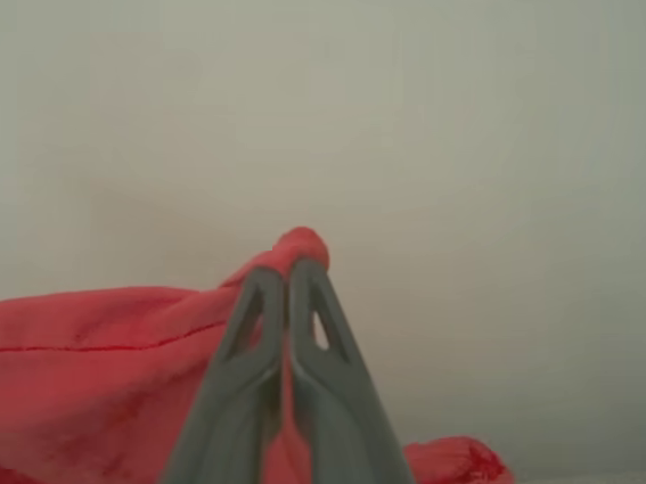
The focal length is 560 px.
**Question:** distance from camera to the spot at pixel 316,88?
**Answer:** 0.324 metres

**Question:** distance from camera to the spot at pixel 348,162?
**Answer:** 0.338 metres

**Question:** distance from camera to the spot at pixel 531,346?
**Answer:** 0.357 metres

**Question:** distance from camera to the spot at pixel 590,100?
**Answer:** 0.289 metres

